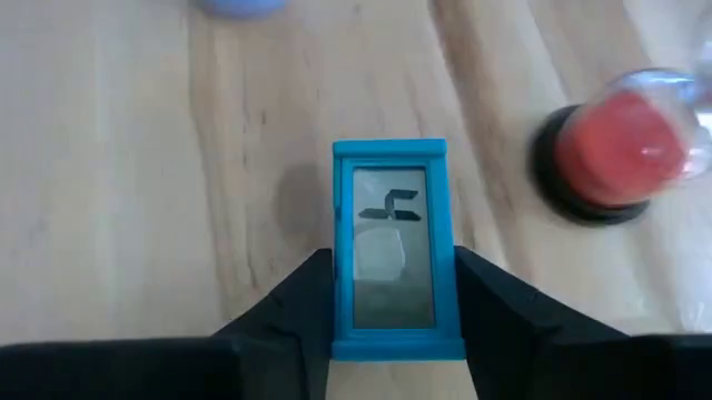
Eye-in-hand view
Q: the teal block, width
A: Approx. 3.2 centimeters.
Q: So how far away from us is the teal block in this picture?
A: Approx. 10.2 centimeters.
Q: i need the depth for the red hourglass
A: Approx. 10.4 centimeters.
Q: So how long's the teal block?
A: Approx. 6.1 centimeters.
